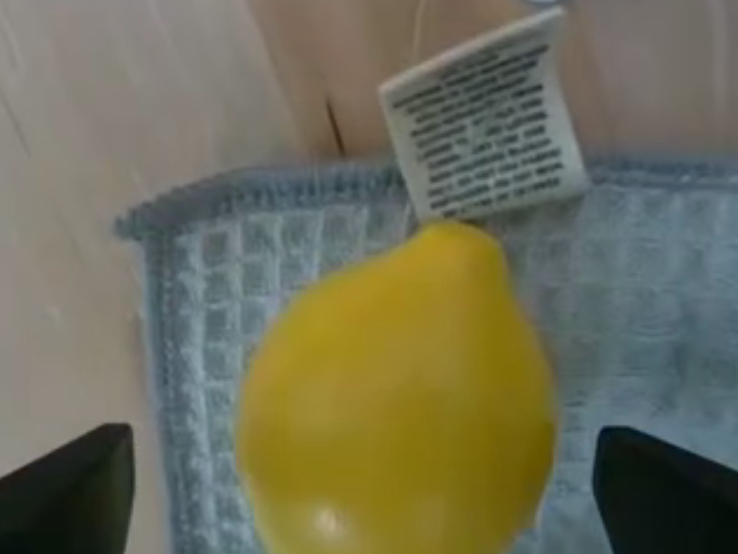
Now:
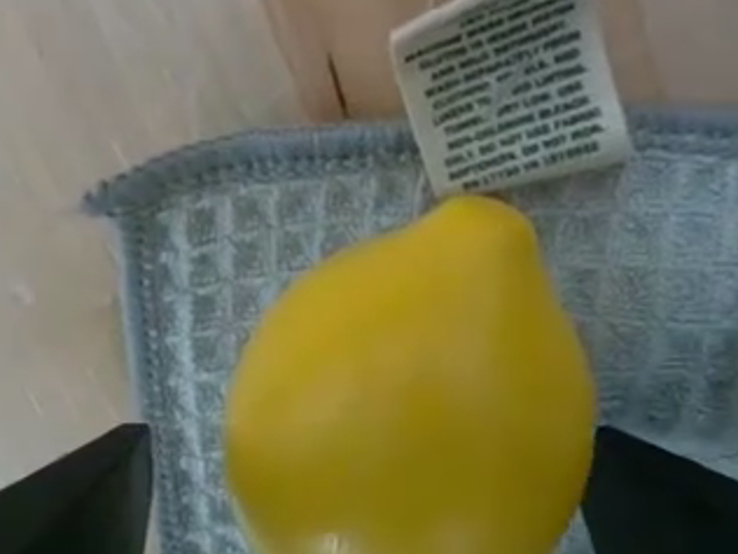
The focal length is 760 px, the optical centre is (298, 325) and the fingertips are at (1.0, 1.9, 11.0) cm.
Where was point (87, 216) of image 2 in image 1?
[118, 239]
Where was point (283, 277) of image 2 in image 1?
[285, 294]
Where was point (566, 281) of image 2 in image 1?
[534, 298]
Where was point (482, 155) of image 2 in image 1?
[460, 187]
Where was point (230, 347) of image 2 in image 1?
[237, 357]
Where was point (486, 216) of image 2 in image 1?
[461, 241]
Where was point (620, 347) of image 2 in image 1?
[582, 356]
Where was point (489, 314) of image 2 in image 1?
[464, 322]
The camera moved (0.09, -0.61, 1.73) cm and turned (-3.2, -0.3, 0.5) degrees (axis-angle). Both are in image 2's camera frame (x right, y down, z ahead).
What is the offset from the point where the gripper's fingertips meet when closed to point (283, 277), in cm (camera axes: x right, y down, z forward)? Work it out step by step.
Same point in image 1: (285, 294)
Lens distortion: small
With the camera's turn undone = (285, 294) rotated by (3.2, 0.3, -0.5) degrees = (288, 251)
Parallax in y = 251 - 277 = -26 px
Pixels from centre = 251 - 325 = -74 px
Depth = (focal length × move down - pixels from centre × move ahead) / parallax = (760 × (-0.61) - (-74) × 1.73) / (-26) = (-463.6 - (-128.02)) / (-26) = -335.58 / (-26) = 12.9 cm
Right of the camera = (x - centre x) × depth / focal length = (283 - 298) × 12.9 / 760 = -0.3 cm
Down from the camera = (y - centre y) × depth / focal length = (277 - 325) × 12.9 / 760 = -0.8 cm
Offset = (right, down, depth) - fingertips = (-0.3, -0.8, 12.9) - (1.0, 1.9, 11.0) = (-1.3, -2.7, 1.9) cm
Would the fingertips close on that exact spot? no
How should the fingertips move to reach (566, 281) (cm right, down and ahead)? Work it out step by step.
Same point in image 1: (534, 298)
Lens distortion: small
With the camera's turn undone = (534, 298) rotated by (3.2, 0.3, -0.5) degrees = (539, 253)
Parallax in y = 253 - 281 = -28 px
Pixels from centre = 253 - 325 = -72 px
Depth = (focal length × move down - pixels from centre × move ahead) / parallax = (760 × (-0.61) - (-72) × 1.73) / (-28) = (-463.6 - (-124.56)) / (-28) = -339.04 / (-28) = 12.1 cm
Right of the camera = (x - centre x) × depth / focal length = (566 - 298) × 12.1 / 760 = 4.3 cm
Down from the camera = (y - centre y) × depth / focal length = (281 - 325) × 12.1 / 760 = -0.7 cm
Offset = (right, down, depth) - fingertips = (4.3, -0.7, 12.1) - (1.0, 1.9, 11.0) = (3.3, -2.6, 1.1) cm
Would the fingertips close on that exact spot? no
